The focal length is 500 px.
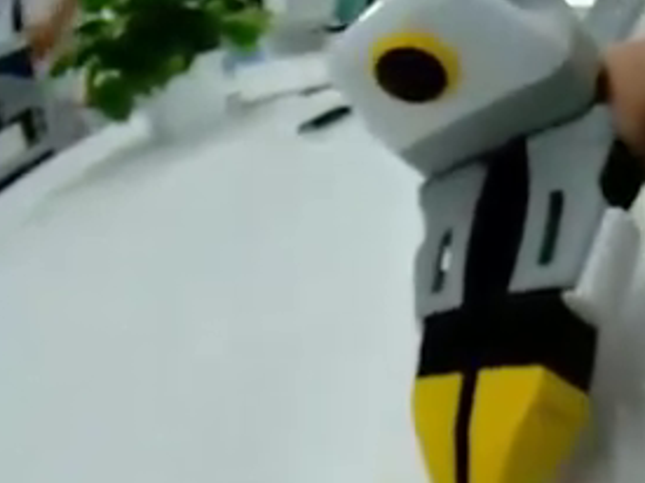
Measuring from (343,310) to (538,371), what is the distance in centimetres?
15.7

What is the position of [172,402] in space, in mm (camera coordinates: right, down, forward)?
(-76, 72, 227)

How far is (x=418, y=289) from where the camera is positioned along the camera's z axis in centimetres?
17.1

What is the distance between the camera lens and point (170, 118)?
2.557 ft

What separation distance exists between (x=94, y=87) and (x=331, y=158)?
1.502ft

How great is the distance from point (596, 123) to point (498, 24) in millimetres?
43

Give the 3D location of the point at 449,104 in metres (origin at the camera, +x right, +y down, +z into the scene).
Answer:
(0.037, -0.045, 0.152)

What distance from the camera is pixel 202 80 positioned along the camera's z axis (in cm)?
77.5

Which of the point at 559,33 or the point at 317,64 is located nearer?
the point at 559,33

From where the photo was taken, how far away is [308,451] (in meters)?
0.18

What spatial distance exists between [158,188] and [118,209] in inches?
2.11

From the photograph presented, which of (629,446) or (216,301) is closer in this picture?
(629,446)

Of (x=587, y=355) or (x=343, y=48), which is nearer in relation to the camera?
(x=587, y=355)

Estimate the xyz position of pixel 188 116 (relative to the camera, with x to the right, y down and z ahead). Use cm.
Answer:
(-22.3, -20.9, 78.3)

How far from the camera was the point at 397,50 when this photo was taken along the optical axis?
0.472ft

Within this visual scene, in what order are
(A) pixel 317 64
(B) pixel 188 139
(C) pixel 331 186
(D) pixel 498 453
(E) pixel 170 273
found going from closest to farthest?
(D) pixel 498 453 → (E) pixel 170 273 → (C) pixel 331 186 → (B) pixel 188 139 → (A) pixel 317 64

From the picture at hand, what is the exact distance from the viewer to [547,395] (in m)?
0.11

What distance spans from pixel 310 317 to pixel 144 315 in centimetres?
12.0

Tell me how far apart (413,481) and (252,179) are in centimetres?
38.8

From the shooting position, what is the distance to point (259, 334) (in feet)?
0.85

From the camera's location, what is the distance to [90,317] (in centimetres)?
32.8

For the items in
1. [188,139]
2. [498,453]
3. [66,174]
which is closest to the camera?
[498,453]

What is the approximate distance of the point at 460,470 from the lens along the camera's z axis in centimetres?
12.0
